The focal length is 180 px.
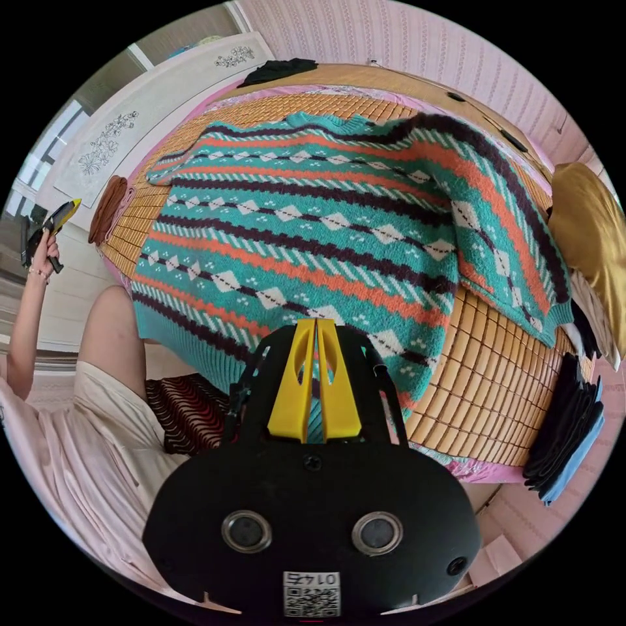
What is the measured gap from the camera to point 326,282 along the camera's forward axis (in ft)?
0.73

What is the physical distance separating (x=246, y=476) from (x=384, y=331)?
0.20m

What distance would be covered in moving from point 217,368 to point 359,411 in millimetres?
233

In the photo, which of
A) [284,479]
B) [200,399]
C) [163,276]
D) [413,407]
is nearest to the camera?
[284,479]

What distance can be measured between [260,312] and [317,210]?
0.16m

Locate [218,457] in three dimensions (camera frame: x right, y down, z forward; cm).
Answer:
(-3.0, 4.3, 4.3)

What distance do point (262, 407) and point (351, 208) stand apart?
0.849ft

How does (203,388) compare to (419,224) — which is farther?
(203,388)

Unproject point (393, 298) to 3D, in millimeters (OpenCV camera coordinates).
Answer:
(95, -26, 206)

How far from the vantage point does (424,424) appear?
0.20 meters

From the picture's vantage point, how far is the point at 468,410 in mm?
189

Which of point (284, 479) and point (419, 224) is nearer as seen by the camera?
point (284, 479)

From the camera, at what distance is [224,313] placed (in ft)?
0.78

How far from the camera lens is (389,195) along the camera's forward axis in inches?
8.51

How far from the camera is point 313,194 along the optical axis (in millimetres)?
238

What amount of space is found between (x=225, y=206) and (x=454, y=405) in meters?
0.48

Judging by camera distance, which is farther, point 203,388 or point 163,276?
point 203,388

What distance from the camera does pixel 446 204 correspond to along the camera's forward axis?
197mm

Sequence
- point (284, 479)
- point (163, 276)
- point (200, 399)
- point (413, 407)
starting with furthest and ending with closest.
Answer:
point (200, 399), point (163, 276), point (413, 407), point (284, 479)

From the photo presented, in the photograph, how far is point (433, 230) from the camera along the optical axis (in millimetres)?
200

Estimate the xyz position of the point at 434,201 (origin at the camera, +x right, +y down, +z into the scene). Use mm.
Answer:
(178, -174, 202)

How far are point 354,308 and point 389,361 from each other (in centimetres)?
7.5

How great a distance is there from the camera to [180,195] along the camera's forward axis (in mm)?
297
